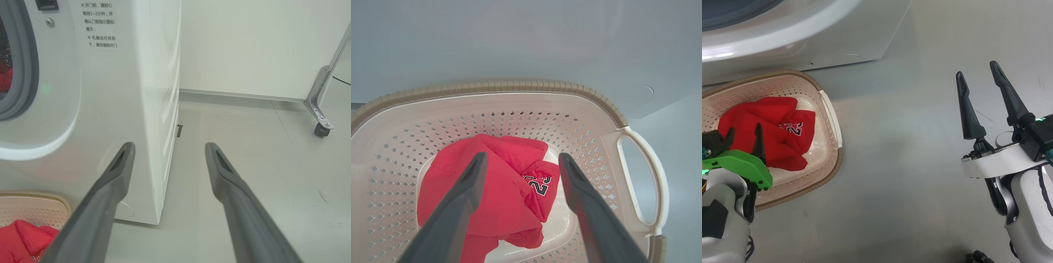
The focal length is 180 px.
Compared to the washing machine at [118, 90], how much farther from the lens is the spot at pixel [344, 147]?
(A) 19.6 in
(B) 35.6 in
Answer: A
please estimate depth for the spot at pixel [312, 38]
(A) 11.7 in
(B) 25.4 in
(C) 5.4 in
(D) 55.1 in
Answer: B
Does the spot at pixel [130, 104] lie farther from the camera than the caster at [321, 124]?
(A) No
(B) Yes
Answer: A
